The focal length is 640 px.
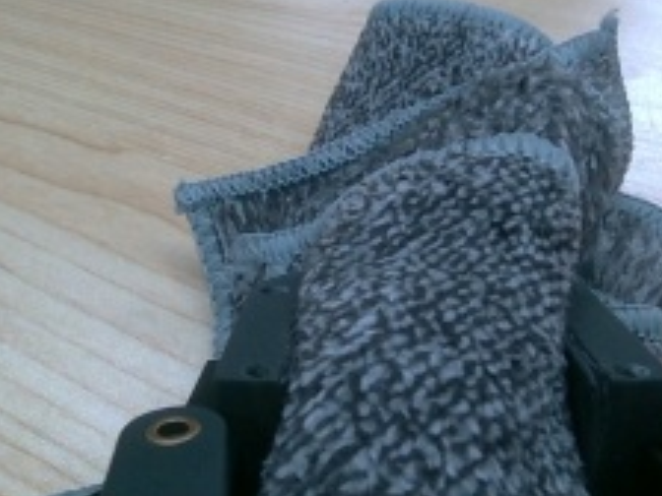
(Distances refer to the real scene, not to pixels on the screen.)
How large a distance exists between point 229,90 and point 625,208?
0.390 ft

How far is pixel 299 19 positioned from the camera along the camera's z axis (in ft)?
0.705

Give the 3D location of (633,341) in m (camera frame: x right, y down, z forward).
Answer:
(0.038, 0.012, 0.078)

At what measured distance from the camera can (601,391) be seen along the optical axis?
71 millimetres

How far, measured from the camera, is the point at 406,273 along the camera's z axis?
3.00 inches

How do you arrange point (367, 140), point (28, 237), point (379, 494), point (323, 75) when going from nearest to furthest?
point (379, 494) → point (367, 140) → point (28, 237) → point (323, 75)

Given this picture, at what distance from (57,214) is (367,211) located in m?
0.103

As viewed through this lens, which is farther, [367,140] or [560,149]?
[367,140]

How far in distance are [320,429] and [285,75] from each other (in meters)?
0.146

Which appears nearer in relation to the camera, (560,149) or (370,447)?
(370,447)

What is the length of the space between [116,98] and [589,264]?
138 mm

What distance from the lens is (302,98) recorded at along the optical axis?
0.186m

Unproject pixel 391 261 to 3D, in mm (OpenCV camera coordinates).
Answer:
(7, 2, 78)

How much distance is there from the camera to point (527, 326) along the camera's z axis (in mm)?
73

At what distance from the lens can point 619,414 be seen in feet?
0.230

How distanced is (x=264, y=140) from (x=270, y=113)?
11 mm

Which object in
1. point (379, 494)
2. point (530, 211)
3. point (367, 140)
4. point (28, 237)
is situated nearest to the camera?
point (379, 494)

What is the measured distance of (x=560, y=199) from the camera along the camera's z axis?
8.3 centimetres

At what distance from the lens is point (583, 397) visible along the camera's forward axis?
74 mm

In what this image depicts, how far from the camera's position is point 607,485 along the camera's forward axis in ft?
0.235

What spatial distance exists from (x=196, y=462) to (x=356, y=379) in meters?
0.019

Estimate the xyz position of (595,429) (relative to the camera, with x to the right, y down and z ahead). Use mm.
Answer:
(30, 21, 71)

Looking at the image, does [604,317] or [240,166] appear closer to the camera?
[604,317]
